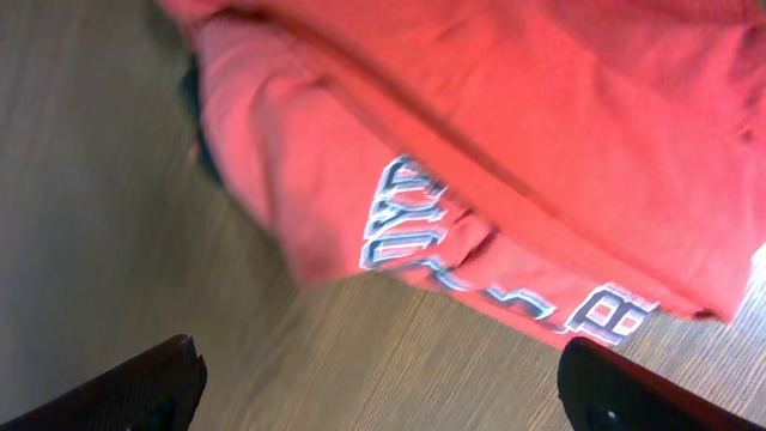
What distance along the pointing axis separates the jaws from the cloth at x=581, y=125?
150 mm

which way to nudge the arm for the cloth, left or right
right

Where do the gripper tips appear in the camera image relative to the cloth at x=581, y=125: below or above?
below

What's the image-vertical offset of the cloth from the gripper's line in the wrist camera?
up: 26 mm

